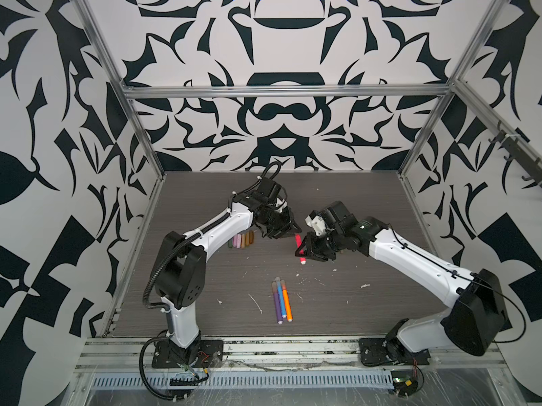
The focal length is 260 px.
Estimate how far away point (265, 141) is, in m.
1.15
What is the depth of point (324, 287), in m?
0.89
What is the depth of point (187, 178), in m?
1.24
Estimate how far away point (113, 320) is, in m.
0.83
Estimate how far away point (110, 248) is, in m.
0.90
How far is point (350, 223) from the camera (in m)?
0.64
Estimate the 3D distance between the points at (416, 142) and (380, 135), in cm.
16.2
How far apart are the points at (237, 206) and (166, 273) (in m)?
0.22
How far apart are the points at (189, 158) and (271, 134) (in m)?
0.41
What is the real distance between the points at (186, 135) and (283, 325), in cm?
85.1
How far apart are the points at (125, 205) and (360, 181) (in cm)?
104.4
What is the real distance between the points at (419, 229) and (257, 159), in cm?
76.9
